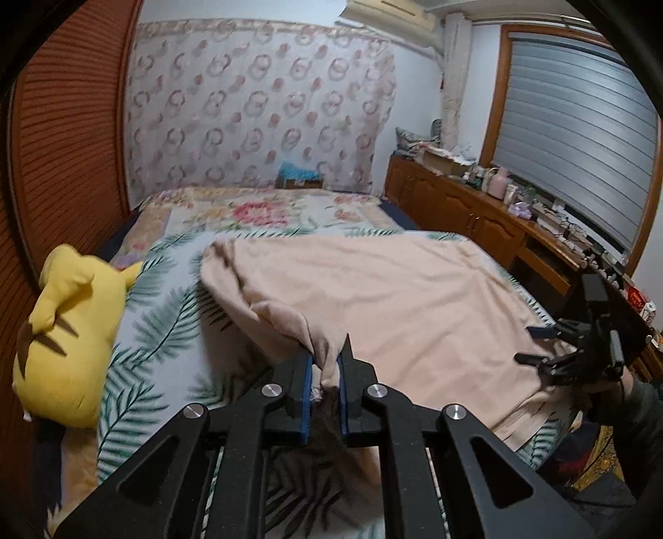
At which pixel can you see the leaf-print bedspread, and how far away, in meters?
(166,332), 0.219 meters

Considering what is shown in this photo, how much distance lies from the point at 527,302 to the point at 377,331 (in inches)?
13.47

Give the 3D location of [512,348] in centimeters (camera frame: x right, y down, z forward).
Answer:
(24.1, 9.0, 25.7)

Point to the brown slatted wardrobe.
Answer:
[62,145]

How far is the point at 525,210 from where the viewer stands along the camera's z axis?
46.48 inches

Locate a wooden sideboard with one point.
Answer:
(477, 216)

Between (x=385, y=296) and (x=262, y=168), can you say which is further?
(x=262, y=168)

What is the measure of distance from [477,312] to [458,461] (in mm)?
323

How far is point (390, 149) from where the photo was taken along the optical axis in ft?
6.898

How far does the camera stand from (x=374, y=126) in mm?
1904

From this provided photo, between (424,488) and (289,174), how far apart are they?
1989mm

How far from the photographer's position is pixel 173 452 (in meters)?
0.049

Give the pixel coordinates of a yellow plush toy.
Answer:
(71, 332)

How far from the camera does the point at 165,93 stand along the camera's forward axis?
1.203m

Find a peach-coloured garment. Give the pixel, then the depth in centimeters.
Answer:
[394, 299], 30.7 centimeters

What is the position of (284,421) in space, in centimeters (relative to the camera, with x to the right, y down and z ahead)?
(-1.2, 4.2, 6.7)

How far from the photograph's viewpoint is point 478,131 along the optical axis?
159.5 centimetres

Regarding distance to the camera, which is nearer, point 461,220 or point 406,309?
point 406,309

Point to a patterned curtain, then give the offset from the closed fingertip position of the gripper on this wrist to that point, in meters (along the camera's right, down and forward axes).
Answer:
(257, 120), offset (-0.510, -1.221, 1.483)

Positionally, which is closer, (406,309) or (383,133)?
(406,309)

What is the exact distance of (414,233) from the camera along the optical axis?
0.495m

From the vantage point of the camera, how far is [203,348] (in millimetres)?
216

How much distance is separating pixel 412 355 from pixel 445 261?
234 mm
